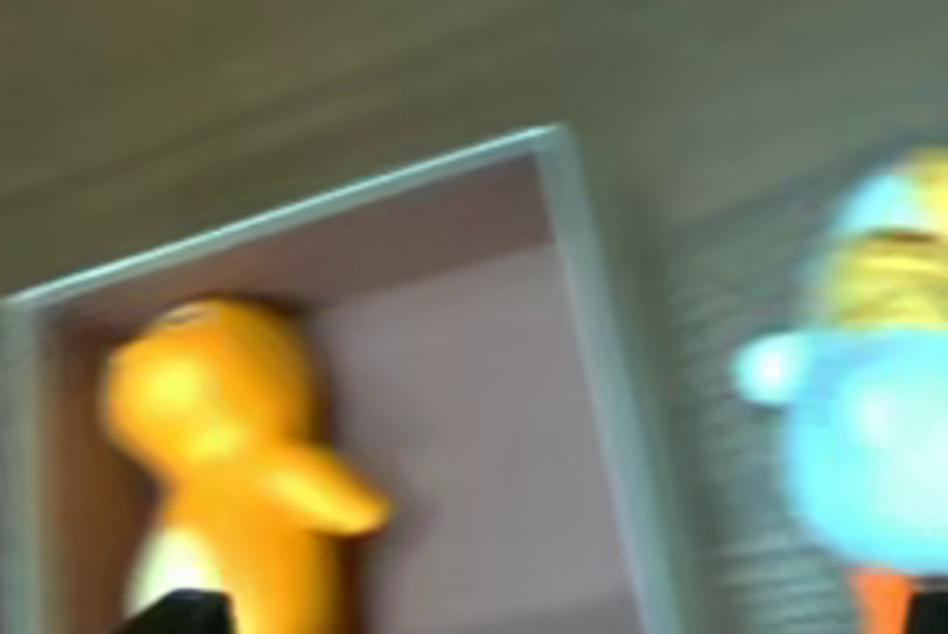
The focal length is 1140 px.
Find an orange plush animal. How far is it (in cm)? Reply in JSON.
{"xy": [211, 383], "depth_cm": 37.3}
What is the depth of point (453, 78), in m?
0.447
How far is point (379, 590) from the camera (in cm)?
39.7
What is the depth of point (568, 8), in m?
0.440
